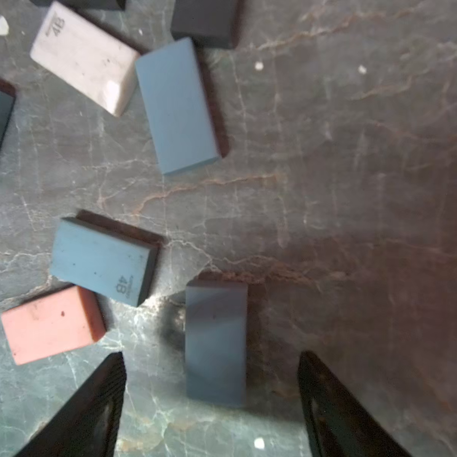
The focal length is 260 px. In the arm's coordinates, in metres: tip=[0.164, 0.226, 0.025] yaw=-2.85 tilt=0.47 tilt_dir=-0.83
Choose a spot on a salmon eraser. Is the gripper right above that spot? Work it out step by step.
Salmon eraser: at (54, 324)
Where the gripper would land: (216, 358)
Error right in the picture ≈ -0.074 m
Error up in the picture ≈ 0.008 m
Picture right, in the arm's axes = (cos(yaw), sin(yaw)) = (cos(-2.85), sin(-2.85)) = (-0.958, -0.287)
Picture up, in the arm's axes = (-sin(yaw), cos(yaw)) = (0.287, -0.958)
Move = error right · picture right + error up · picture up = -0.074 · (-0.958, -0.287) + 0.008 · (0.287, -0.958) = (0.073, 0.014) m
Goal = tip + move = (0.164, 0.226) + (0.073, 0.014) = (0.237, 0.240) m
Length of the move = √(0.073² + 0.014²) = 0.074 m
Lined up (within 0.02 m)? 0.074 ≥ 0.02, so no
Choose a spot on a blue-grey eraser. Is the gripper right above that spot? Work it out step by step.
Blue-grey eraser: at (168, 75)
Where the gripper would land: (216, 358)
Error right in the picture ≈ -0.021 m
Error up in the picture ≈ 0.105 m
Picture right, in the arm's axes = (cos(yaw), sin(yaw)) = (cos(-2.85), sin(-2.85)) = (-0.958, -0.287)
Picture up, in the arm's axes = (-sin(yaw), cos(yaw)) = (0.287, -0.958)
Move = error right · picture right + error up · picture up = -0.021 · (-0.958, -0.287) + 0.105 · (0.287, -0.958) = (0.050, -0.095) m
Goal = tip + move = (0.164, 0.226) + (0.050, -0.095) = (0.214, 0.131) m
Length of the move = √(0.050² + (-0.095)²) = 0.107 m
Lined up (within 0.02 m)? 0.107 ≥ 0.02, so no
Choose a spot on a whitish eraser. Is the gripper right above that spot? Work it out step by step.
Whitish eraser: at (75, 50)
Where the gripper would land: (216, 358)
Error right in the picture ≈ -0.061 m
Error up in the picture ≈ 0.117 m
Picture right, in the arm's axes = (cos(yaw), sin(yaw)) = (cos(-2.85), sin(-2.85)) = (-0.958, -0.287)
Picture up, in the arm's axes = (-sin(yaw), cos(yaw)) = (0.287, -0.958)
Move = error right · picture right + error up · picture up = -0.061 · (-0.958, -0.287) + 0.117 · (0.287, -0.958) = (0.092, -0.095) m
Goal = tip + move = (0.164, 0.226) + (0.092, -0.095) = (0.256, 0.131) m
Length of the move = √(0.092² + (-0.095)²) = 0.132 m
Lined up (within 0.02 m)? 0.132 ≥ 0.02, so no
